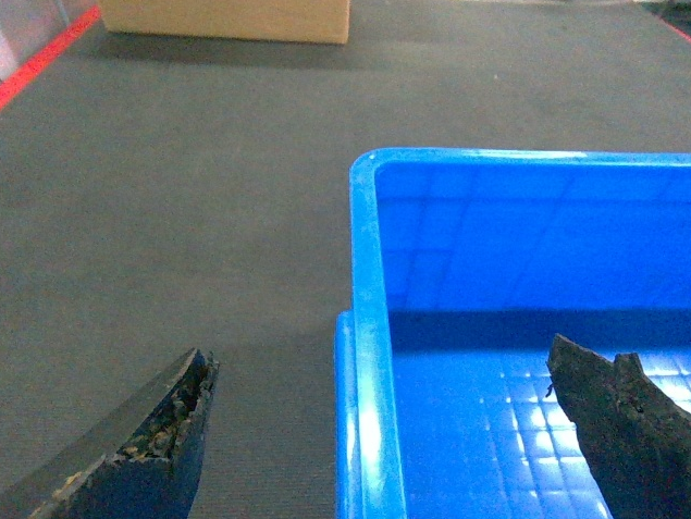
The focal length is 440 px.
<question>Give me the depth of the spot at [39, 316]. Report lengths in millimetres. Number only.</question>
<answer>395</answer>
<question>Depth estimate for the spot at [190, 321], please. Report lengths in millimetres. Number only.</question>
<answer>395</answer>
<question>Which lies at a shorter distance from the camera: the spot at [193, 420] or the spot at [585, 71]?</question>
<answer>spot at [193, 420]</answer>
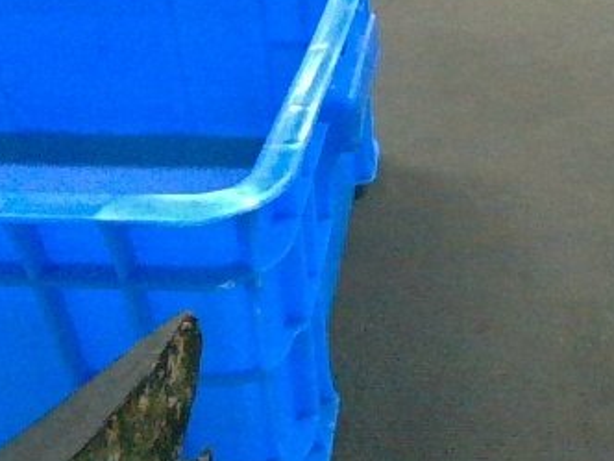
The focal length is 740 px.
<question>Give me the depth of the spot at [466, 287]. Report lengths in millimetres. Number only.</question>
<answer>441</answer>
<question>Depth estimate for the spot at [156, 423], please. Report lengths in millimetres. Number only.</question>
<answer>93</answer>
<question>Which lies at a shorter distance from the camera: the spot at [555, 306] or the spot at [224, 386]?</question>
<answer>spot at [224, 386]</answer>
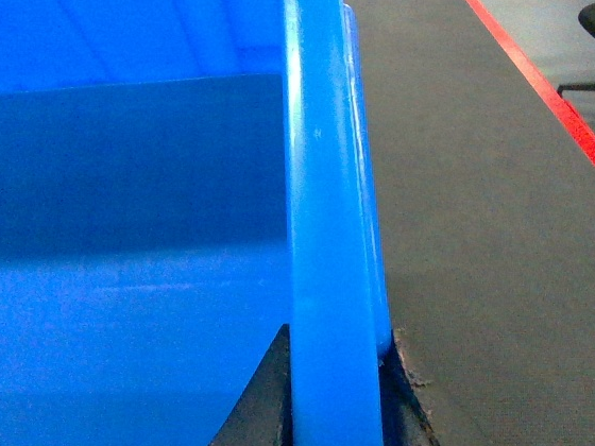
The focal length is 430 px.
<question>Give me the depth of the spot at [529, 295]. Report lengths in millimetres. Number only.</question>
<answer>402</answer>
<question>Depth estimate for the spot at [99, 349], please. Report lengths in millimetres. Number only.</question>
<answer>232</answer>
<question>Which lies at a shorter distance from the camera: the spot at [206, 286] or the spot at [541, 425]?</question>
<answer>spot at [206, 286]</answer>
